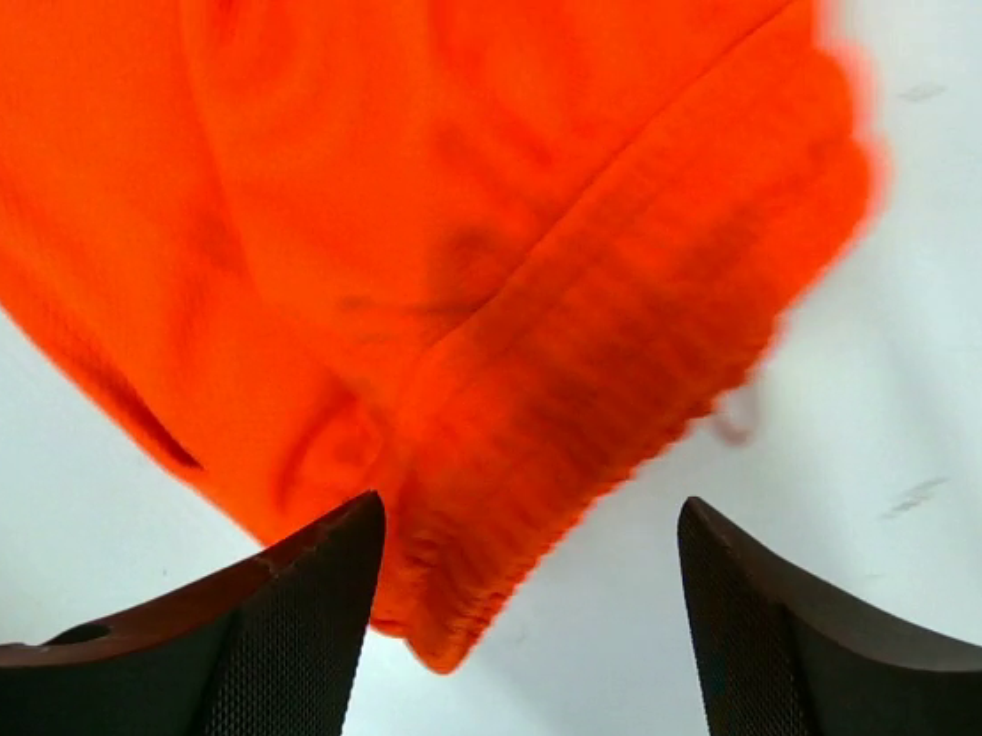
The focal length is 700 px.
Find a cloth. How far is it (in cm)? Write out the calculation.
Location: (444, 256)
Edges: (31, 336), (771, 336)
Size in pixels = 771 - 31 = 740 px
True size ≈ 19.8 cm
Depth = focal length × true size / size in pixels = 700 × 19.8 / 740 = 18.7 cm
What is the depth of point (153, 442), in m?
0.199
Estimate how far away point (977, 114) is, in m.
0.180
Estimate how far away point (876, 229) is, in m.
0.191
